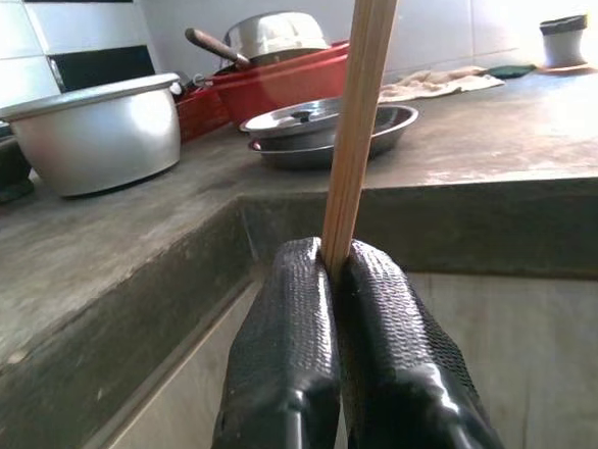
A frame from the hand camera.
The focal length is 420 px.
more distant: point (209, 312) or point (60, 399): point (209, 312)
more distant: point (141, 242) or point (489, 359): point (489, 359)
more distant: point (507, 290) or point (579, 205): point (507, 290)
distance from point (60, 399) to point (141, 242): 13.3cm
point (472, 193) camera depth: 30.9cm
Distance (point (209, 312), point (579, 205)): 30.0cm
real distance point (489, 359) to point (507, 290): 8.9cm
